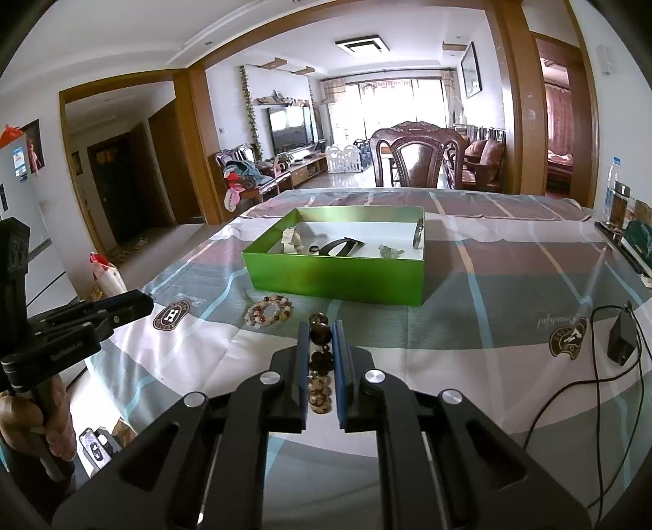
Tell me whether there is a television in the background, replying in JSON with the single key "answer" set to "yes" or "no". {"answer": "yes"}
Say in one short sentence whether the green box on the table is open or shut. The green box is open.
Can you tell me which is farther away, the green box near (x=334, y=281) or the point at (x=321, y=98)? The point at (x=321, y=98).
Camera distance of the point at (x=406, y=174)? 106.3 cm.
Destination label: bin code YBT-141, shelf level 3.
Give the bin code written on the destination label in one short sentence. The bin code is YBT-141.
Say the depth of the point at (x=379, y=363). 26.2 cm.
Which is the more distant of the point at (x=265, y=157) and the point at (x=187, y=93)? The point at (x=265, y=157).
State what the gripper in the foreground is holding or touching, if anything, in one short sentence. The gripper is holding a string of brown beads between its jaws.
